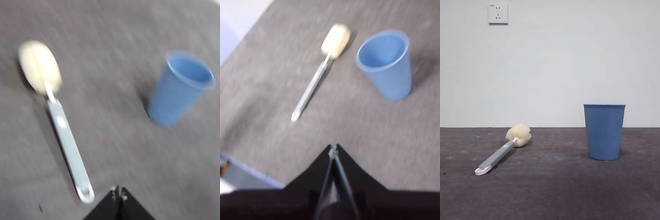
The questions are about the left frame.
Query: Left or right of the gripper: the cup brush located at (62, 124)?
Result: left
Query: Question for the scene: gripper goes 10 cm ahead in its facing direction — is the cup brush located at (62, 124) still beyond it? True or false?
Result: true
